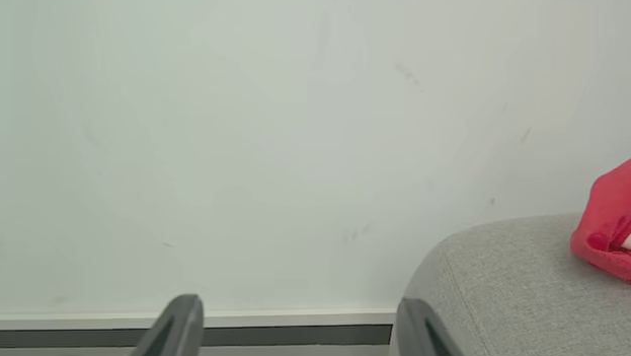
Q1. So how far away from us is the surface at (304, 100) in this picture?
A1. 0.677 meters

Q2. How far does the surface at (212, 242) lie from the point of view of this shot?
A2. 0.751 meters

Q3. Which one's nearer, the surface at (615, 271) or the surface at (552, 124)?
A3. the surface at (615, 271)

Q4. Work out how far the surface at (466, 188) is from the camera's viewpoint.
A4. 0.712 meters

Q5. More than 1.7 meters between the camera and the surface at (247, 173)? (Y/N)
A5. N

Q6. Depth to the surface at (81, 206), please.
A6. 0.734 meters

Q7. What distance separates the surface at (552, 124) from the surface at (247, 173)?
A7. 0.414 meters

